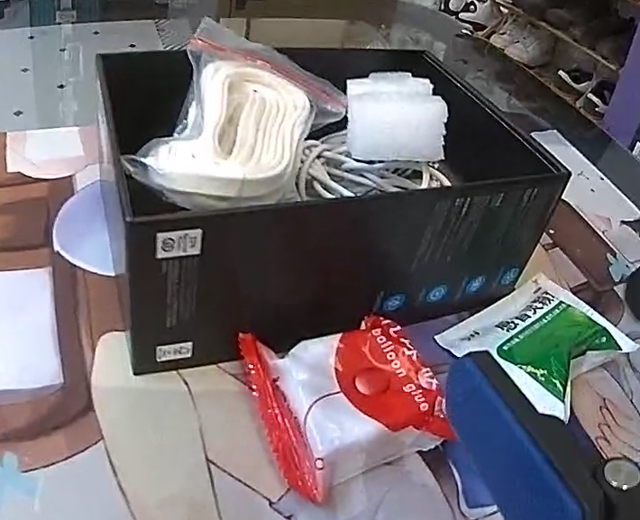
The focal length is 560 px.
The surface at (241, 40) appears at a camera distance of 0.243m.
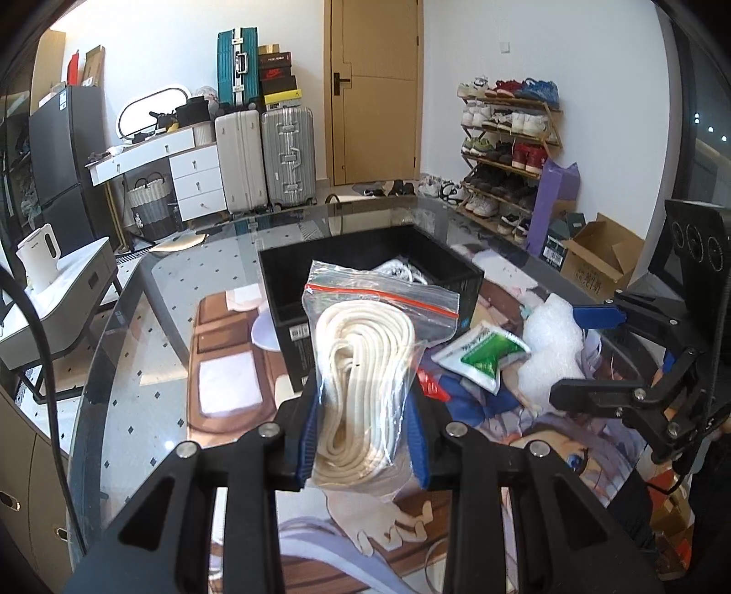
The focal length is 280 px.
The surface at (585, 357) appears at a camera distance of 0.237m.
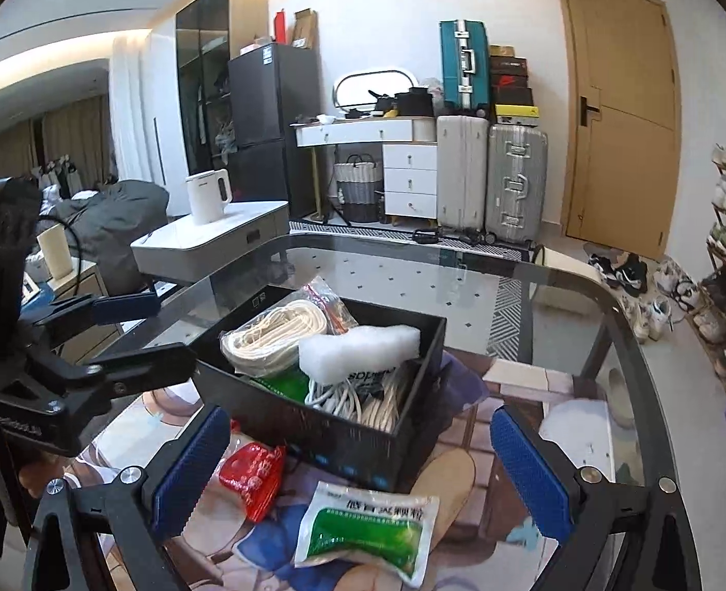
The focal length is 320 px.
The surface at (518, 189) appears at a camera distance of 1.567m.
